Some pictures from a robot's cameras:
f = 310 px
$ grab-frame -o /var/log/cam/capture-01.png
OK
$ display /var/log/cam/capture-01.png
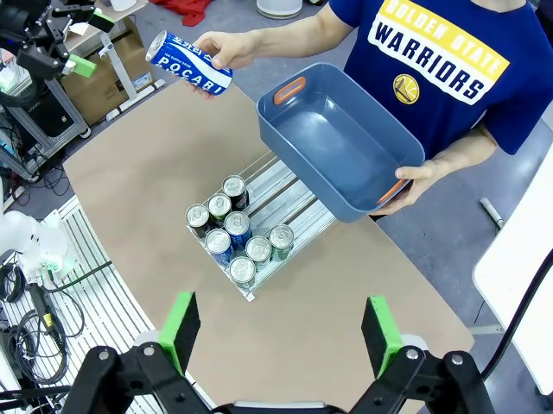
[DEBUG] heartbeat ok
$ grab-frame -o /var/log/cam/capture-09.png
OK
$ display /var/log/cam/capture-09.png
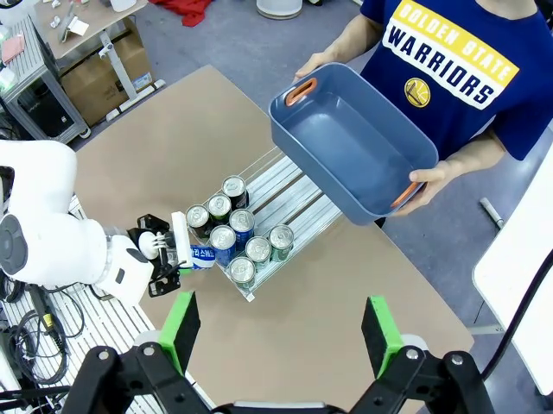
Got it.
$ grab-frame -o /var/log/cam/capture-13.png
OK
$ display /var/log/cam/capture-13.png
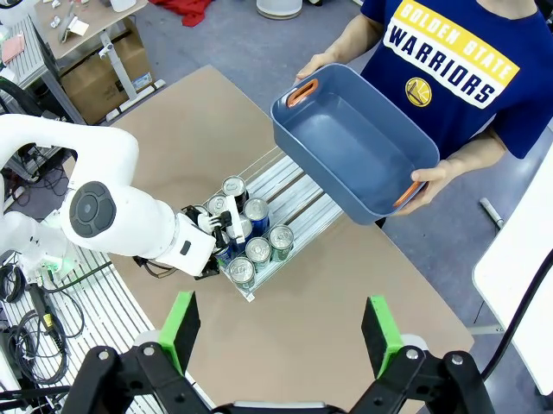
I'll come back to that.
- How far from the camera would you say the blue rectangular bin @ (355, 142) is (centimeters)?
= 61.8
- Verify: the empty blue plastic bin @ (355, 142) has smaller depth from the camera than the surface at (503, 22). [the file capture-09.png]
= no
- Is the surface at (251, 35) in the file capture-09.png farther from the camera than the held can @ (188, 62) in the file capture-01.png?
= yes
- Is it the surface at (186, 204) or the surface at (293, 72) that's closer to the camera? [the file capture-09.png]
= surface at (186, 204)
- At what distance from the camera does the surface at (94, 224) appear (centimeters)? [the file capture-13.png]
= 31.0
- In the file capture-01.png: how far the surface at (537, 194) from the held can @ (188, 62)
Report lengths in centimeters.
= 118.9
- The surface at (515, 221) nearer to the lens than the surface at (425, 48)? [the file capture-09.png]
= no
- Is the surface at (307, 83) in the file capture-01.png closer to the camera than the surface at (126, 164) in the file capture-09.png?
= yes
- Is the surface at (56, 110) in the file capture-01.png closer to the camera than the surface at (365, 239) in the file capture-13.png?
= no
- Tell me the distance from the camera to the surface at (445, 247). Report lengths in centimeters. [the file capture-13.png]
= 168.6
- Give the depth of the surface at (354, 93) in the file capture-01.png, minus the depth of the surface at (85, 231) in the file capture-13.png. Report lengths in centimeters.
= 25.0
